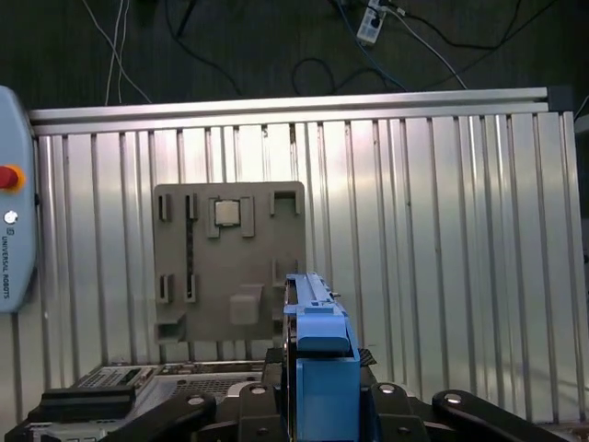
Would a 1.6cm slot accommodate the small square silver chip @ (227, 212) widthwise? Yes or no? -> no
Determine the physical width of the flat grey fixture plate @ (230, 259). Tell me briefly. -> Somewhere near 20.6cm.
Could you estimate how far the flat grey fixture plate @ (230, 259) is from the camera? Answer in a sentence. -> The camera is 50.3cm from the flat grey fixture plate @ (230, 259).
